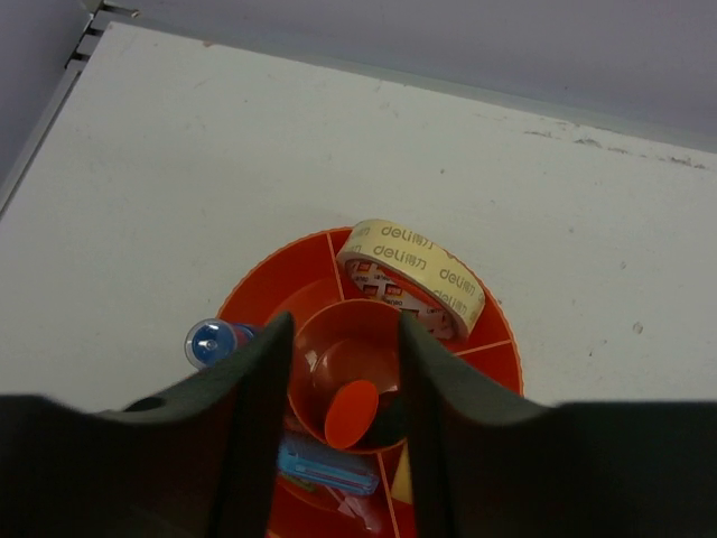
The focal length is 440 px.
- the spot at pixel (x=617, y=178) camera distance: 340 millimetres.
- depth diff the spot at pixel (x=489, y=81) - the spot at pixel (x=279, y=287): 145 millimetres.
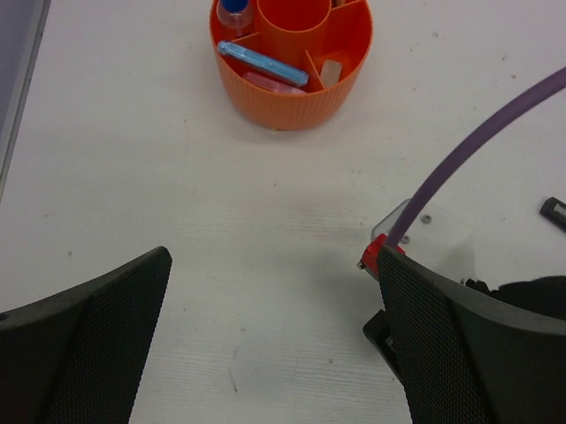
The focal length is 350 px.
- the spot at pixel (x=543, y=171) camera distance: 396 millimetres.
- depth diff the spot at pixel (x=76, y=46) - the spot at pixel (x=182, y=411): 69 millimetres.
